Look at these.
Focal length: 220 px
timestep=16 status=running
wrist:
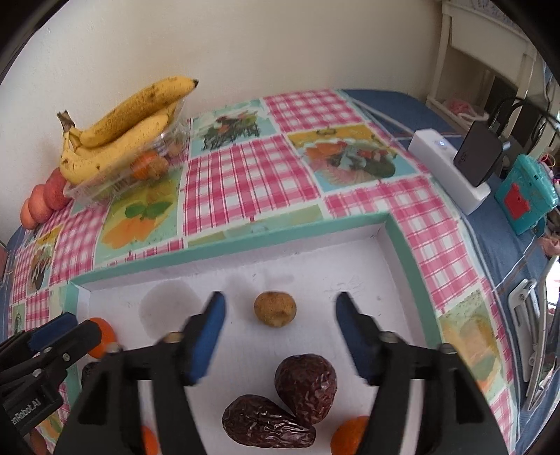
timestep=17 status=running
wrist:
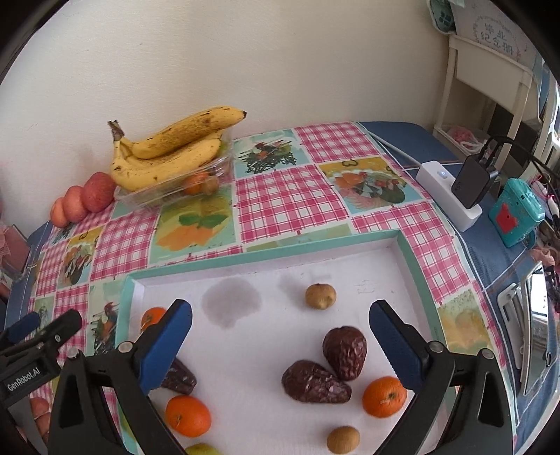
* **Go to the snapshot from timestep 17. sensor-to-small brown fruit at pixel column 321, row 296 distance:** 166 millimeters
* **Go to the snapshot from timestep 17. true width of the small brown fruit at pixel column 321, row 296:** 26 millimeters
